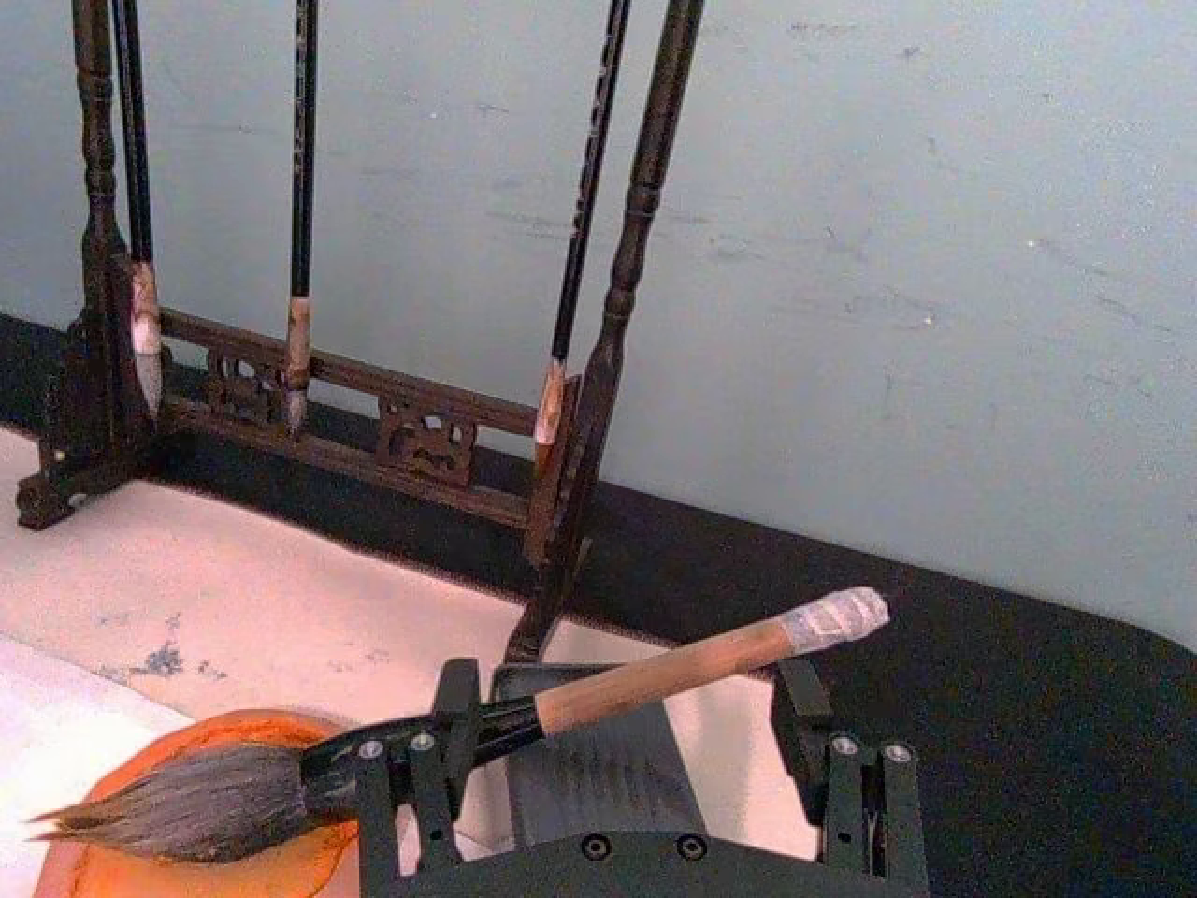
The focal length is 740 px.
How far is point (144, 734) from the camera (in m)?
0.271
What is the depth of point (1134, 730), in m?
0.368
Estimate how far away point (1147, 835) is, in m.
0.313
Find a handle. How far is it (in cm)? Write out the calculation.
Position in the image: (846, 616)
Edge pixels: (536, 713), (883, 604)
Size in pixels = sqrt((883 - 536)^2 + (713 - 604)^2) = 364 px
Physical size ≈ 11.3 cm
Depth = focal length * physical size / size in pixels = 740 * 11.3 / 364 = 23.0 cm
